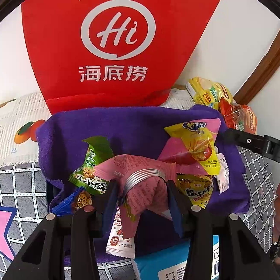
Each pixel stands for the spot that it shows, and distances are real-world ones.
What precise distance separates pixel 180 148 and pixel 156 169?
92mm

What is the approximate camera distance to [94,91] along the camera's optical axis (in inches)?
7.24

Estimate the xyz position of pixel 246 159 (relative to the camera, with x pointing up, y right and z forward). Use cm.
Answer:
(-4.7, 28.9, 26.9)

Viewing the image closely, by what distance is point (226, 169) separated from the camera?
19.9 cm

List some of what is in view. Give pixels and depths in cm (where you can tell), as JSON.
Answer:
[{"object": "yellow-and-pink chip bag", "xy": [199, 146], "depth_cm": 17.0}, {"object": "red paper bag", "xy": [119, 49], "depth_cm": 13.2}, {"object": "blue-and-white pack", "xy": [176, 262]}, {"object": "pink snack packet", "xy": [143, 172], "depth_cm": 10.4}, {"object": "purple cloth", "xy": [121, 124], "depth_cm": 20.8}, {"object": "green packet", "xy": [91, 165]}]

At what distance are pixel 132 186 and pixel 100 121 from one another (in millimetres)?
130

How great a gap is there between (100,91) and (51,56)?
96 millimetres

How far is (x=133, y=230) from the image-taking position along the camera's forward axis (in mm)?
95

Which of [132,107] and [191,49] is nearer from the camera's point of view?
[191,49]

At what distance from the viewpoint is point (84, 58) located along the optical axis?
5.10 inches

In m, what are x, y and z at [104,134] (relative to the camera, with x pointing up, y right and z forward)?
(0.009, -0.055, 0.200)

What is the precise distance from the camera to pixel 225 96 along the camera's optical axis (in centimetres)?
30.2

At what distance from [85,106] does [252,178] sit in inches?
16.55

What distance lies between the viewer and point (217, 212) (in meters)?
0.178

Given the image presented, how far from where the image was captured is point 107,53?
133 millimetres

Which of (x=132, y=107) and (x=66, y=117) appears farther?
(x=132, y=107)

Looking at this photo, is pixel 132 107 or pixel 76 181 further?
pixel 132 107

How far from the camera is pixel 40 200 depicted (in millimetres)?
135
